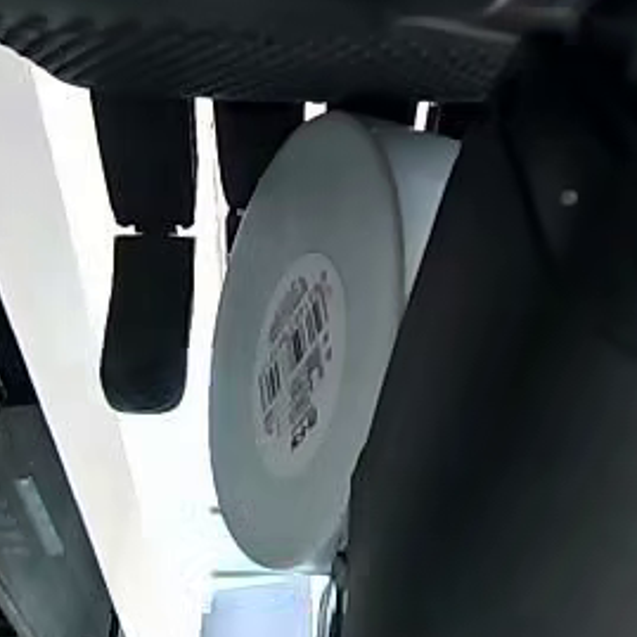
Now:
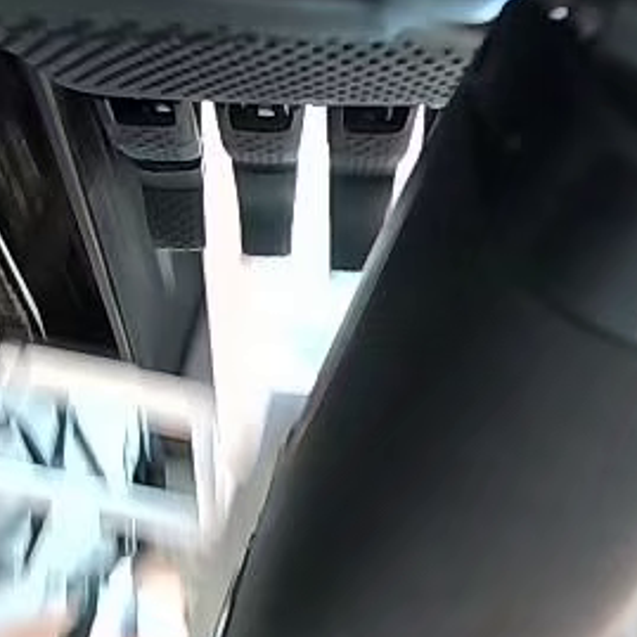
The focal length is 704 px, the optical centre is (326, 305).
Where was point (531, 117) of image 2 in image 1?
on the gripper
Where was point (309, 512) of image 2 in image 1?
on the gripper
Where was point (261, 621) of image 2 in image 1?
on the gripper
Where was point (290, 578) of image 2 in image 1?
on the gripper
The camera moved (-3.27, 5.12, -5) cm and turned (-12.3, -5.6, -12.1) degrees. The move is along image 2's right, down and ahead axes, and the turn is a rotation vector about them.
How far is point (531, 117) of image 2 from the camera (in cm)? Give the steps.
Same point in image 1: it moves with the camera, so can't triangulate
Estimated depth ≈ 4.7 cm
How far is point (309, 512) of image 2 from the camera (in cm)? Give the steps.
Same point in image 1: it moves with the camera, so can't triangulate
Estimated depth ≈ 6.1 cm
